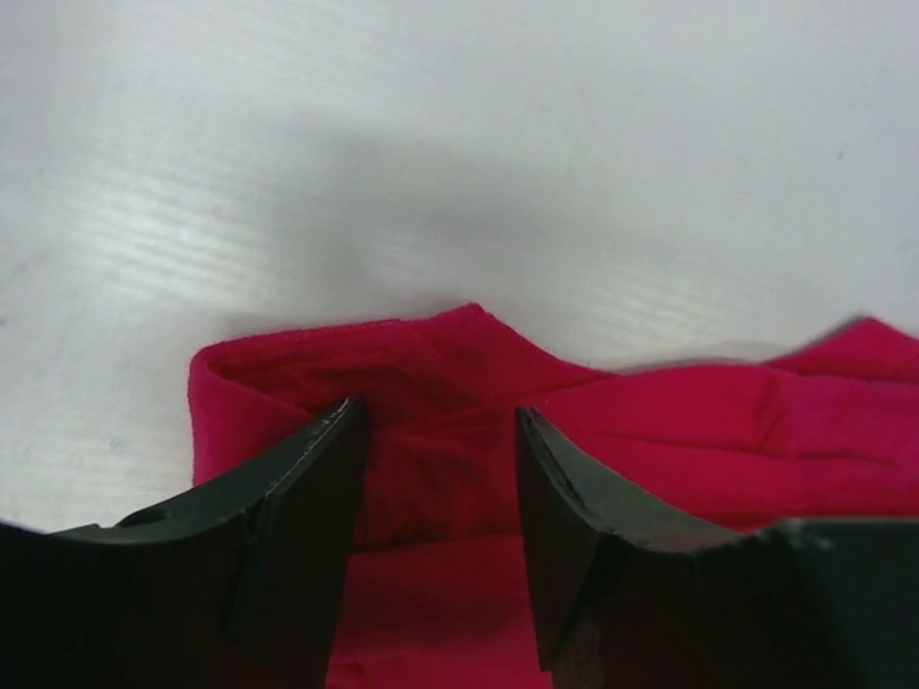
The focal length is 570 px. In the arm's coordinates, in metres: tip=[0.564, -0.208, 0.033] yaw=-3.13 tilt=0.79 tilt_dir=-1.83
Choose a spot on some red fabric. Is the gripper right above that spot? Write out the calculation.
Red fabric: at (801, 434)
Spot straight below the gripper: (435, 413)
Error right in the image ≈ 0.120 m
Error up in the image ≈ -0.012 m
Image right, in the arm's axes = (cos(yaw), sin(yaw)) = (cos(-3.13), sin(-3.13)) = (-1.000, -0.012)
Image up, in the arm's axes = (-sin(yaw), cos(yaw)) = (0.012, -1.000)
Move = error right × image right + error up × image up = 0.120 × (-1.000, -0.012) + (-0.012) × (0.012, -1.000) = (-0.120, 0.011) m
New position = tip + move = (0.564, -0.208) + (-0.120, 0.011) = (0.444, -0.197) m
Distance to move = √((-0.120)² + 0.011²) = 0.121 m
Lined up (within 0.02 m)? 0.121 ≥ 0.02, so no
